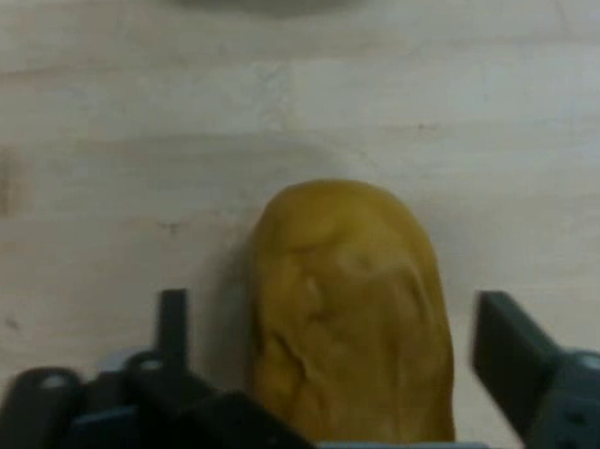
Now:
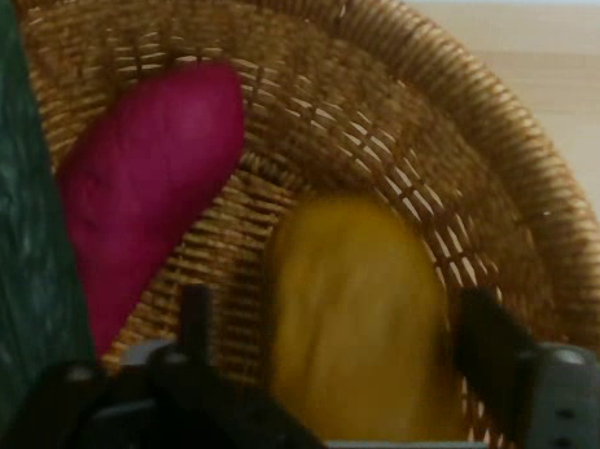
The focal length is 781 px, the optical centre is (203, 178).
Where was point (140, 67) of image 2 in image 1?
out of view
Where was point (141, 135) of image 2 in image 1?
out of view
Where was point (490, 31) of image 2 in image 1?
out of view
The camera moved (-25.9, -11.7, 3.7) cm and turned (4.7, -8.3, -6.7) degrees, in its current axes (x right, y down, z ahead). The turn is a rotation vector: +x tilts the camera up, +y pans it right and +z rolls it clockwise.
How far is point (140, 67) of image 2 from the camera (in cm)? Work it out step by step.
Same point in image 1: out of view, so can't triangulate
Estimated depth ≈ 28.1 cm
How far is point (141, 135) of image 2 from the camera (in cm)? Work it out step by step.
Same point in image 1: out of view, so can't triangulate
Estimated depth ≈ 25.6 cm
